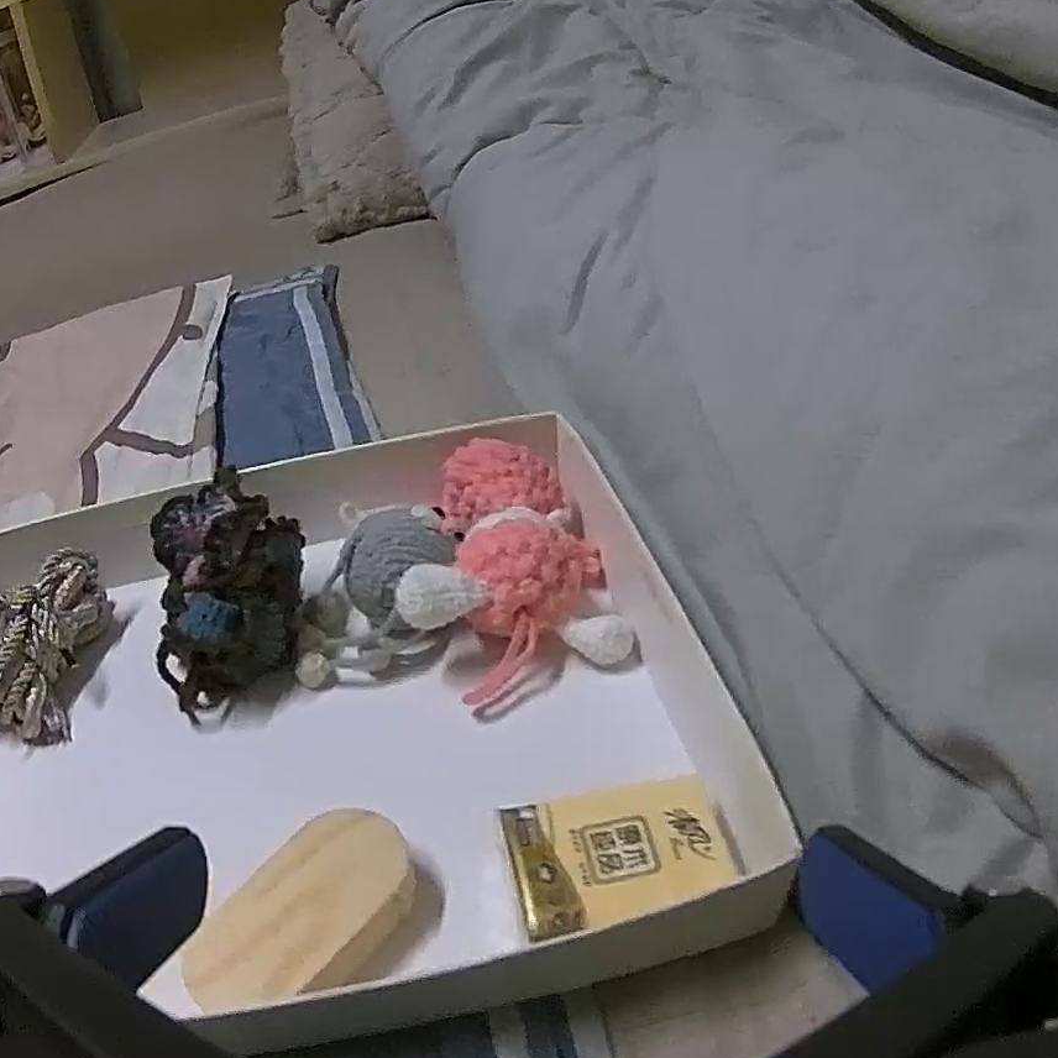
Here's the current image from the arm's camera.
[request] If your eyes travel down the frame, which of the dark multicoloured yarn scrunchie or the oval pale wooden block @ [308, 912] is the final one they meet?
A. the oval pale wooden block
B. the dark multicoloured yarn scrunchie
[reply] A.
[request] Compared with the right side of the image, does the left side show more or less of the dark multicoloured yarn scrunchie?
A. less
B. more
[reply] B.
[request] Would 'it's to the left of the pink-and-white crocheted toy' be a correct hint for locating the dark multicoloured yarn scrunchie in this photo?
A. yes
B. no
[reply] A.
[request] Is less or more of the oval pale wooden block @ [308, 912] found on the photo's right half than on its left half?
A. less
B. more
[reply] A.
